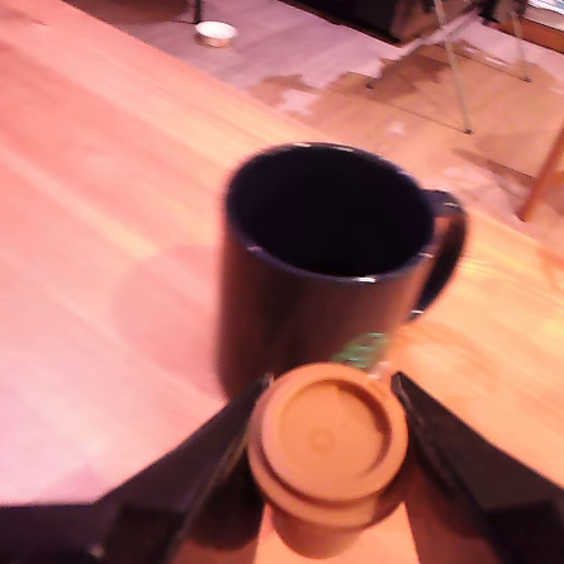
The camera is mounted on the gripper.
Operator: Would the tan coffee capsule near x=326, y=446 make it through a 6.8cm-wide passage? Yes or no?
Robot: Yes
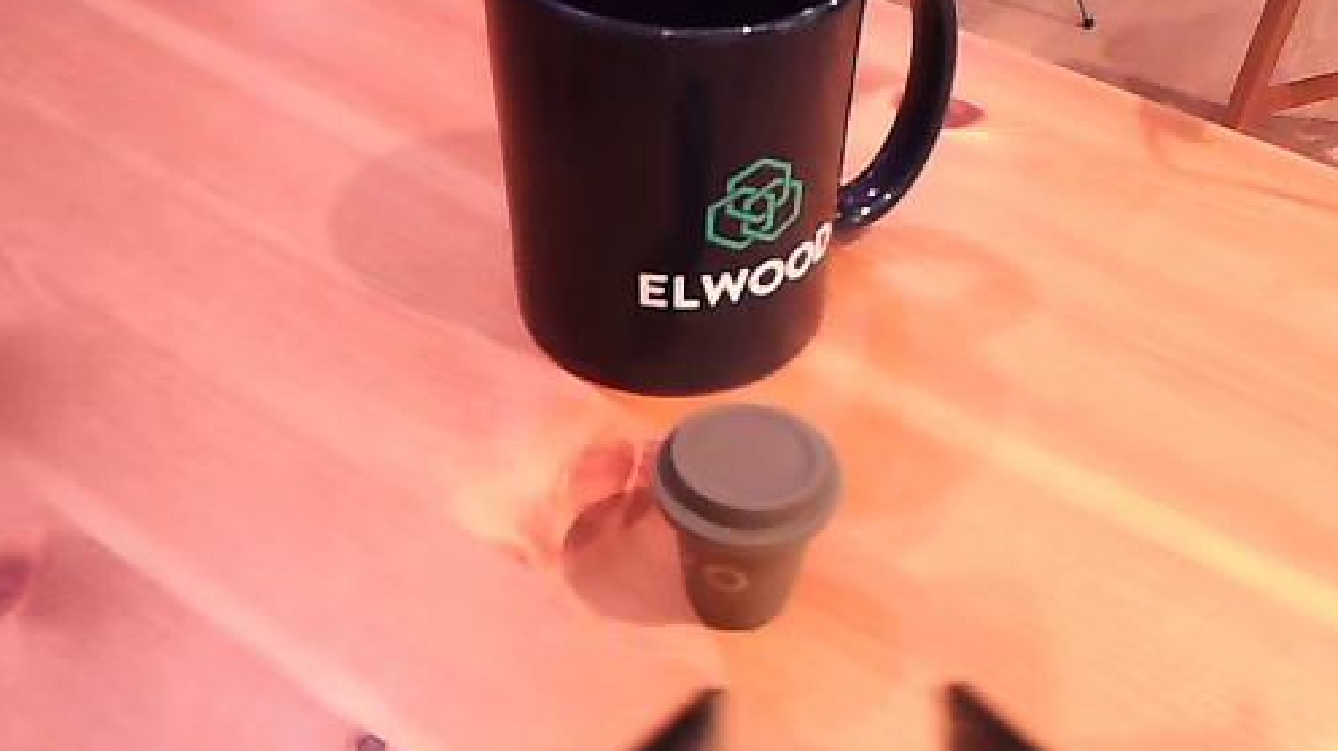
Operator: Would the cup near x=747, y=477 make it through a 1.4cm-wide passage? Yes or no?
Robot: No
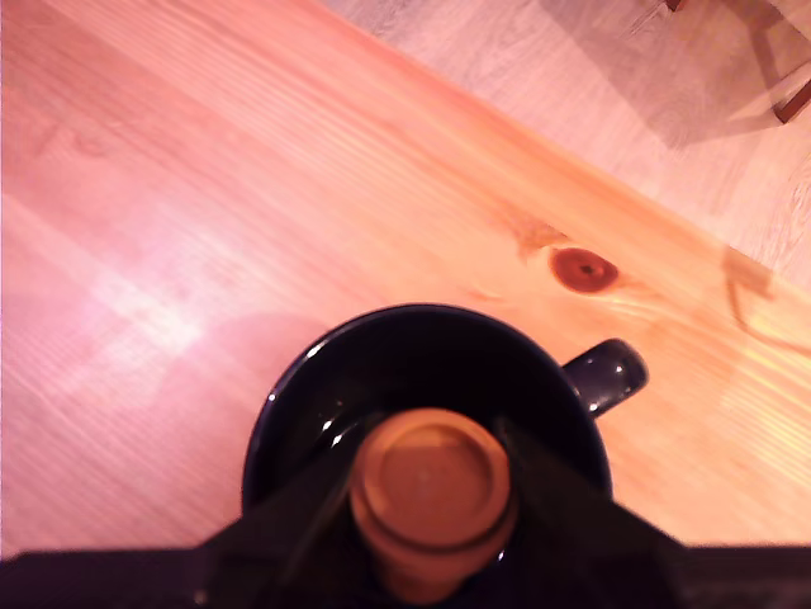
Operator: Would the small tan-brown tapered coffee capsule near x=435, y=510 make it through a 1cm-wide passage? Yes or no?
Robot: No
